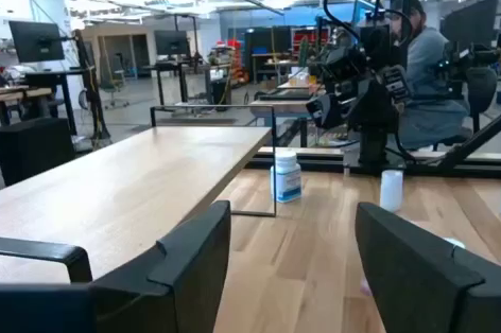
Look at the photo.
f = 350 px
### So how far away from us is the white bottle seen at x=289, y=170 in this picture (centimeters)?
59.7 centimeters.

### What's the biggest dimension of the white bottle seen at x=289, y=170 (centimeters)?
9.1 centimeters.

